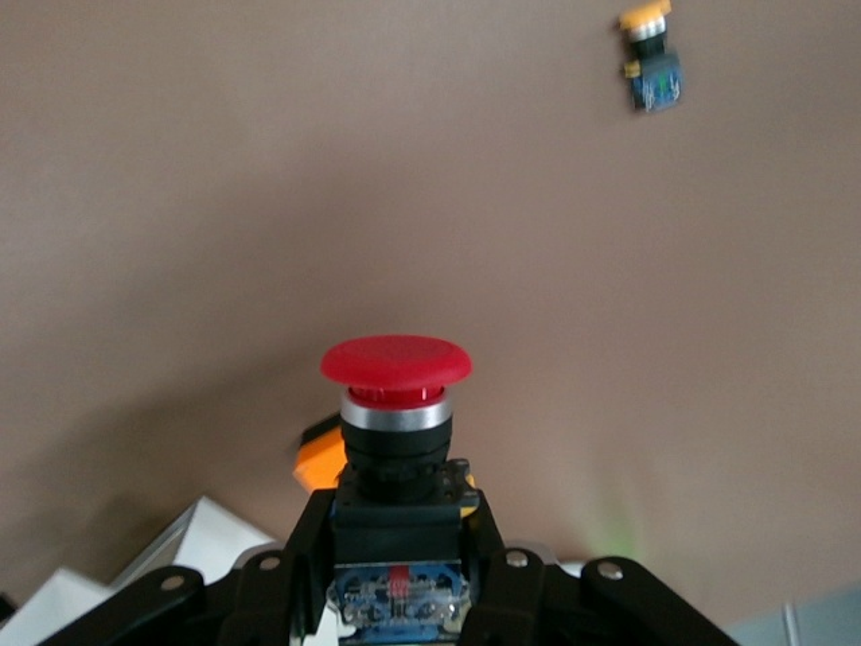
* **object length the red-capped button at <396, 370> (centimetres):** 3.8
